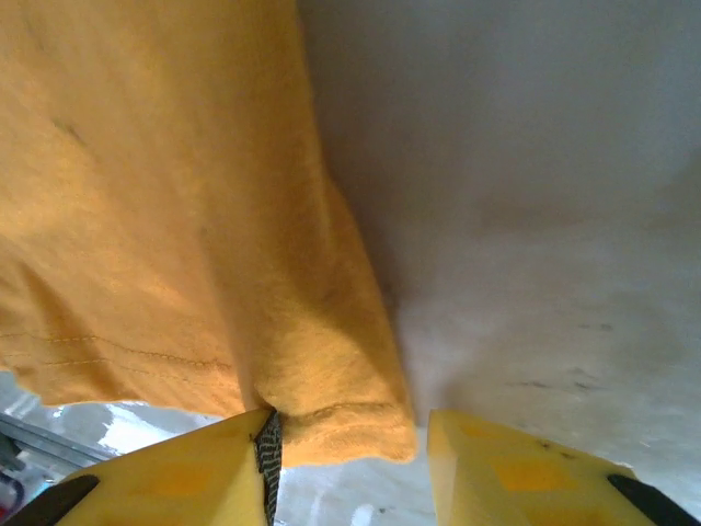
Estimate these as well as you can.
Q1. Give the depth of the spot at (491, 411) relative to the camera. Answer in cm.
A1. 9.0 cm.

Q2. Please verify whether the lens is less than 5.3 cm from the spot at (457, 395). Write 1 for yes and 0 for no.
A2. 0

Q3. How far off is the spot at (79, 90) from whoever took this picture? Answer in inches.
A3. 2.9 in.

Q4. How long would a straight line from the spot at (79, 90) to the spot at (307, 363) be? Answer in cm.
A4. 6.4 cm.

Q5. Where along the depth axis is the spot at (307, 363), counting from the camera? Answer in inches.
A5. 3.4 in.

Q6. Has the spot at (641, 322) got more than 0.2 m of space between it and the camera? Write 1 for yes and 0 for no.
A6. 0

